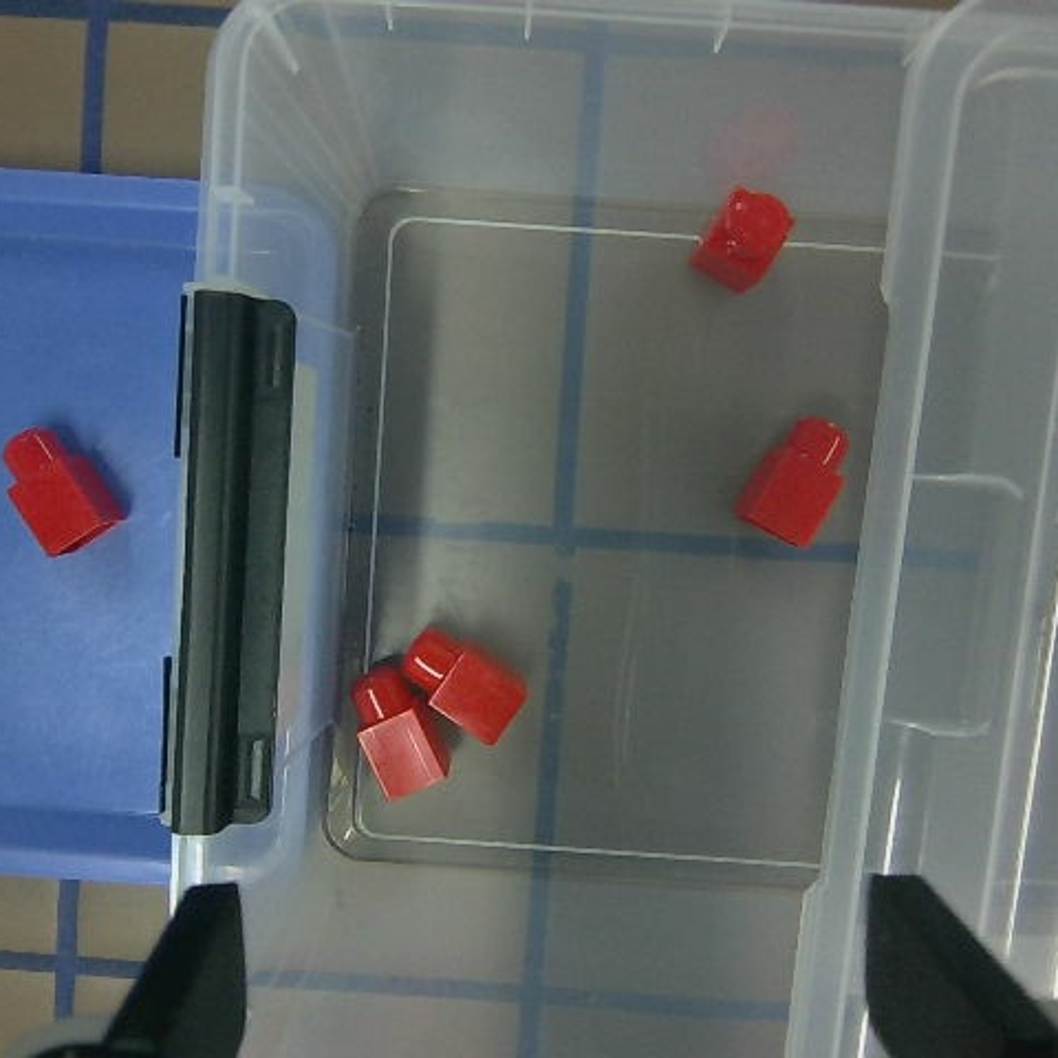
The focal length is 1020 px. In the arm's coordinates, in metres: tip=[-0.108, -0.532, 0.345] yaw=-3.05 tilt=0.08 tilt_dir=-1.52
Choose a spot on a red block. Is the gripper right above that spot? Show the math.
Red block: pixel (787, 497)
Where the gripper would land: (499, 626)
Error right in the picture ≈ 0.127 m
Error up in the picture ≈ 0.061 m
Picture right, in the arm's axes = (cos(yaw), sin(yaw)) = (cos(-3.05), sin(-3.05)) = (-0.996, -0.091)
Picture up, in the arm's axes = (-sin(yaw), cos(yaw)) = (0.091, -0.996)
Move = error right × picture right + error up × picture up = 0.127 × (-0.996, -0.091) + 0.061 × (0.091, -0.996) = (-0.121, -0.072) m
New position = tip + move = (-0.108, -0.532) + (-0.121, -0.072) = (-0.229, -0.604) m
Length of the move = √((-0.121)² + (-0.072)²) = 0.141 m
Lined up (within 0.02 m)? 0.141 ≥ 0.02, so no
